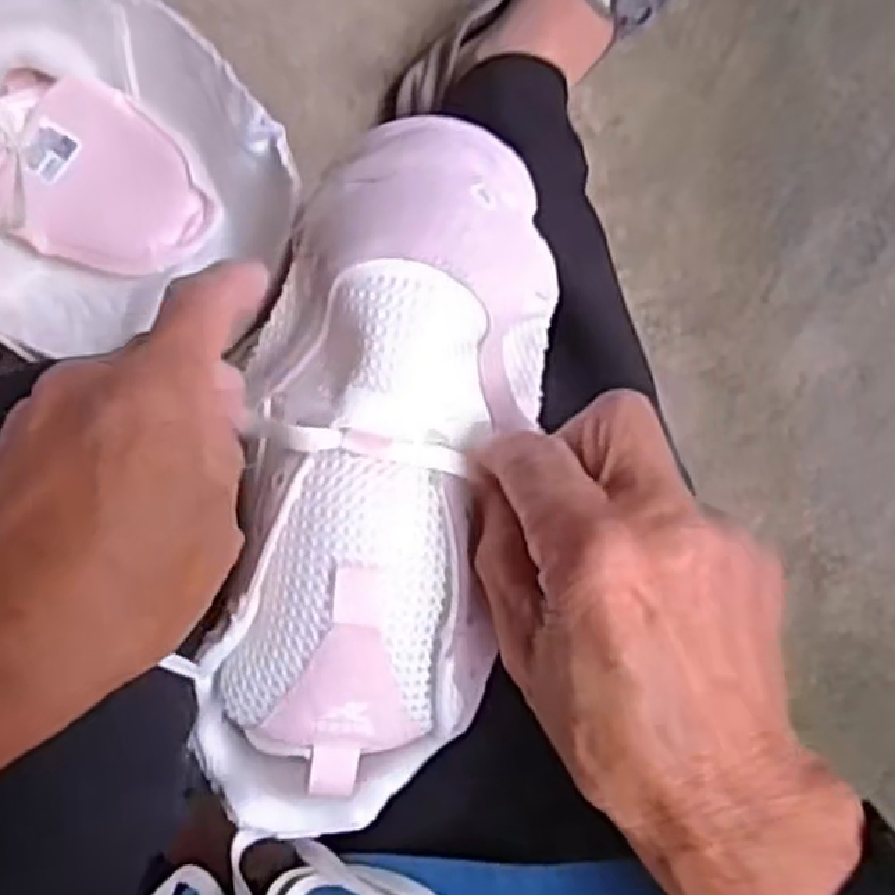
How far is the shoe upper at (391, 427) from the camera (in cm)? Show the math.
Edge pixels: (436, 114), (318, 835)
Actual size ≈ 24.4 cm
Apparent size = √((436 - 318)² + (835 - 114)²) = 731 px
Focal length ≈ 1030 px
Distance = focal length · actual size / apparent size = 1030 · 24.4 / 731 = 34.4 cm
